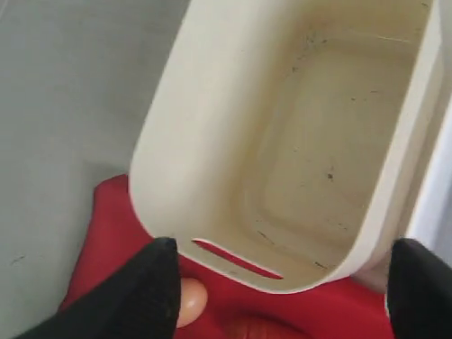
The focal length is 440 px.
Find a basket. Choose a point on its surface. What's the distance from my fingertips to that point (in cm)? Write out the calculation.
Where the fingertips would meet: pixel (288, 270), depth ≈ 12.0 cm
Basket: pixel (281, 139), depth ≈ 43.2 cm
Forward = object depth - fingertip depth = 43.2 - 12.0 = 31.2 cm
Right of the fingertips ≈ -0.3 cm
Down from the fingertips ≈ -4.0 cm
Straight-line distance = sqrt(forward^2 + right^2 + down^2) = sqrt(31.2^2 + (-0.3)^2 + (-4.0)^2) = 31.5 cm
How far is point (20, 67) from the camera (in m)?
0.64
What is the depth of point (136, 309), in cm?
8.8
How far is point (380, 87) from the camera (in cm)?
40.2
